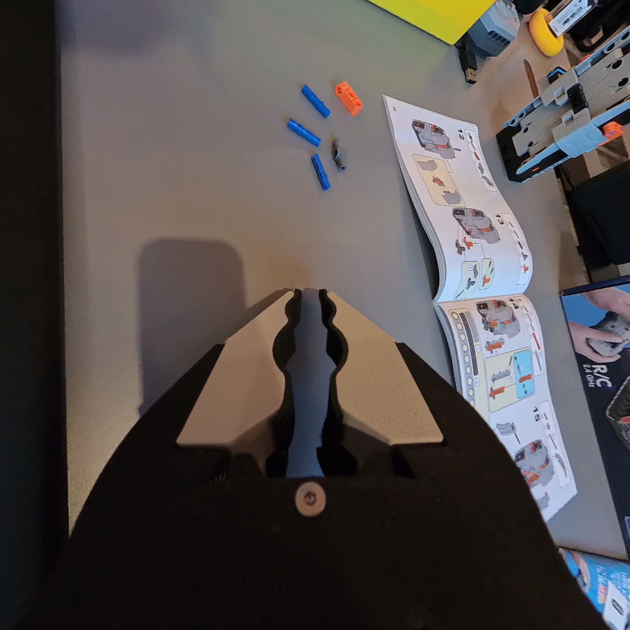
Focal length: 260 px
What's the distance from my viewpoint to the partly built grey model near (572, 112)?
9.0in
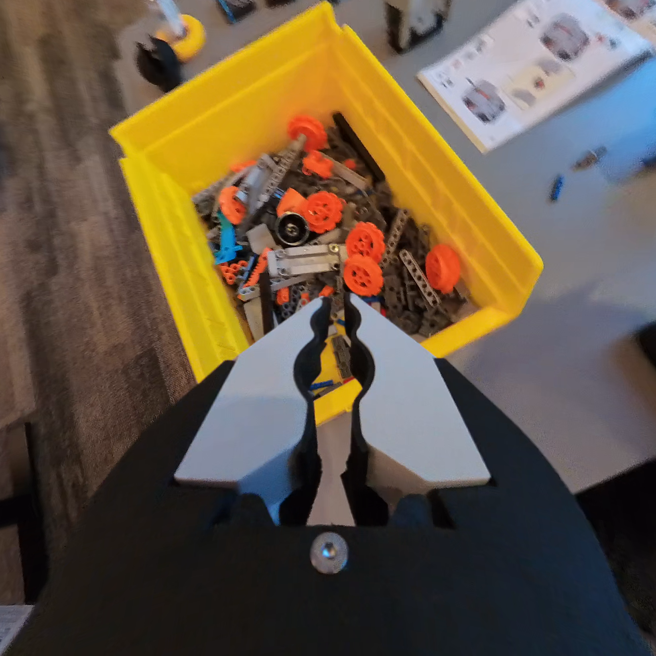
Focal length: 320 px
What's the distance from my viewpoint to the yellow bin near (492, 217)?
7.7in
